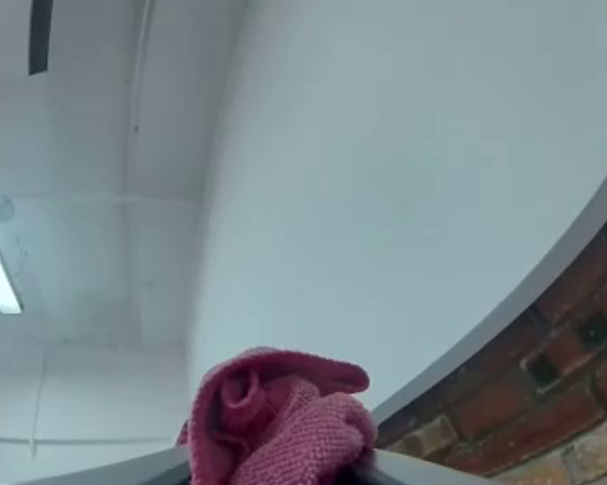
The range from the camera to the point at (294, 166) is 60.4 cm.
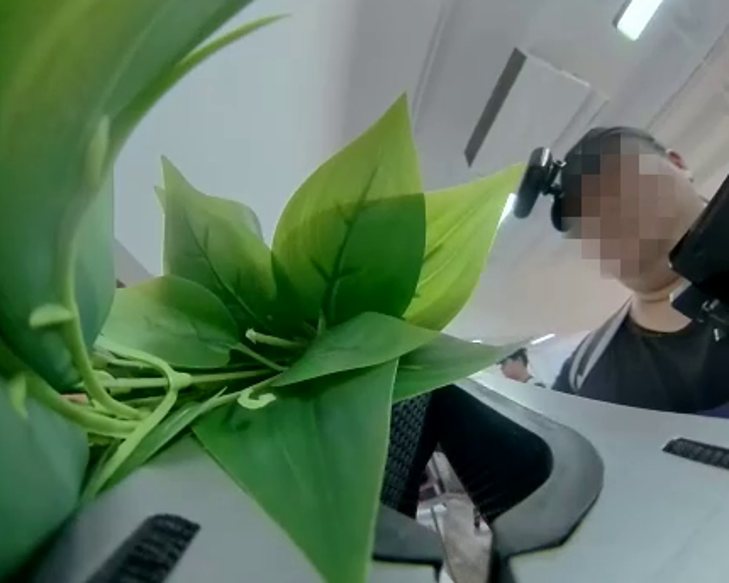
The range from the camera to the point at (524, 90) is 100.8 cm.
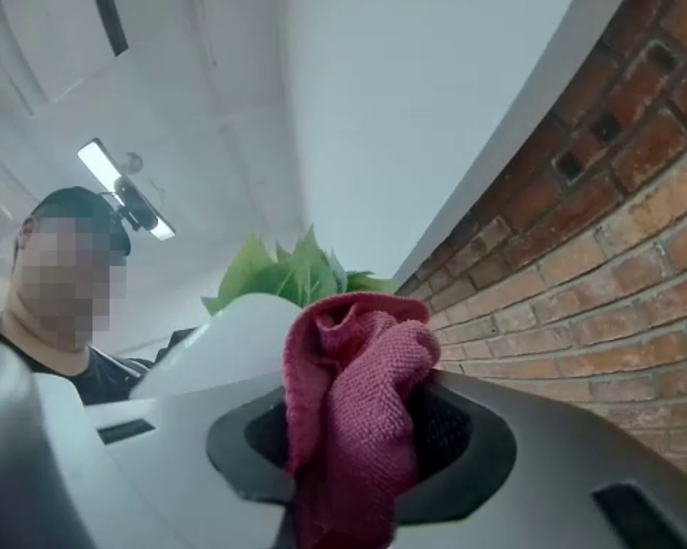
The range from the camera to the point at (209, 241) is 273.3 cm.
